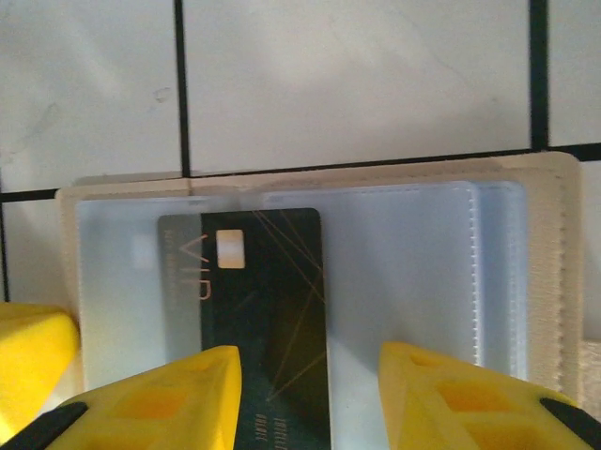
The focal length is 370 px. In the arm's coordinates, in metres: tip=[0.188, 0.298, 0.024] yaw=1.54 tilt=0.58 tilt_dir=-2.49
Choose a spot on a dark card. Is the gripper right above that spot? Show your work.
Dark card: at (264, 307)
Going straight down, the gripper lands at: (316, 357)
Error right in the image ≈ -0.014 m
Error up in the image ≈ 0.013 m
Image right, in the arm's axes = (cos(yaw), sin(yaw)) = (cos(1.54), sin(1.54)) = (0.031, 1.000)
Image up, in the arm's axes = (-sin(yaw), cos(yaw)) = (-1.000, 0.031)
Move = error right × image right + error up × image up = -0.014 × (0.031, 1.000) + 0.013 × (-1.000, 0.031) = (-0.013, -0.014) m
New position = tip + move = (0.188, 0.298) + (-0.013, -0.014) = (0.175, 0.284) m
Length of the move = √((-0.013)² + (-0.014)²) = 0.019 m
Lined up (within 0.02 m)? 0.019 < 0.02, so yes
